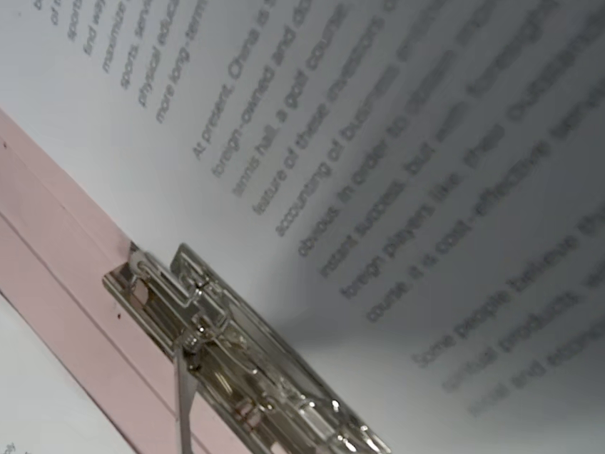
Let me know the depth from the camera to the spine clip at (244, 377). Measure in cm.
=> 12.0
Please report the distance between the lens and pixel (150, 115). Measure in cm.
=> 12.1
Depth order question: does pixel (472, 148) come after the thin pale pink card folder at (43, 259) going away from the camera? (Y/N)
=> N
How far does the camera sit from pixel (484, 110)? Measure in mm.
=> 91
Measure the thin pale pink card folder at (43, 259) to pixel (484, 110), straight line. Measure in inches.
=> 4.9
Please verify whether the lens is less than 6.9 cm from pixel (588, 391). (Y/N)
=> N
